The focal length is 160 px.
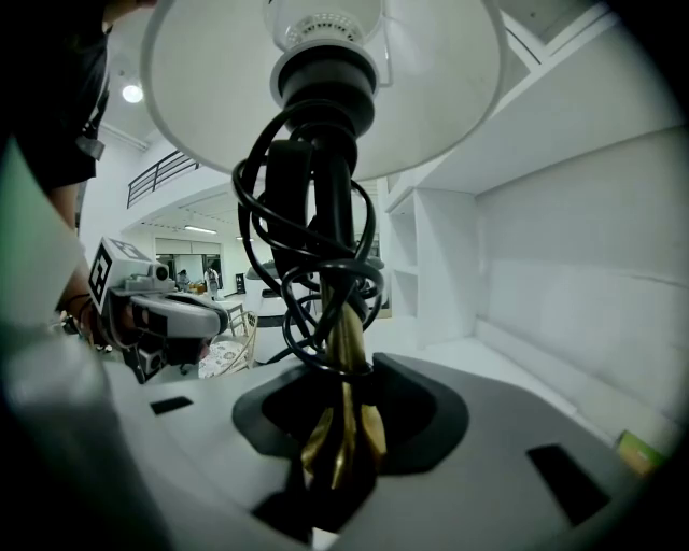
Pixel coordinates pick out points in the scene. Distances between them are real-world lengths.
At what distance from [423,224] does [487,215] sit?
0.774ft

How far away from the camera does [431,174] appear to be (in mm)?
339

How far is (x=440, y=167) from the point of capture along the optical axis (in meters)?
0.30

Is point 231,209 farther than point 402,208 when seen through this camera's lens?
Yes

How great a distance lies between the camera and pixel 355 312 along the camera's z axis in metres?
0.08

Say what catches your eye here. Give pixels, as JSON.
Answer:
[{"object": "brass stem", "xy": [345, 355]}, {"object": "black cord", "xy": [296, 268]}, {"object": "shade", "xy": [431, 81]}]

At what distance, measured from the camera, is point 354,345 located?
0.08 meters

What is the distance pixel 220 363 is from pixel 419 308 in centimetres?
123.3

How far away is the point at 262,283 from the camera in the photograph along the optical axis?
1.19 metres

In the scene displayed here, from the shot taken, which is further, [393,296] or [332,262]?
[393,296]

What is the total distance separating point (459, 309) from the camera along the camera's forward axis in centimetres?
46.0

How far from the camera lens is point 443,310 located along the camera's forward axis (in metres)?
0.46

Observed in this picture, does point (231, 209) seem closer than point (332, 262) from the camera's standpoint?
No

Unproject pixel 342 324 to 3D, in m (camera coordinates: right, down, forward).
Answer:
(-0.001, 0.026, 0.081)

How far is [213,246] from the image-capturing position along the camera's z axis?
4.42 meters

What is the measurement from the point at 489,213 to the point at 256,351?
169.4 cm

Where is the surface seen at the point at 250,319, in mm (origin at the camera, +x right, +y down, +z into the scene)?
(-709, 342, 1085)

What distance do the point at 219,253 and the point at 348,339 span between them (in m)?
6.06
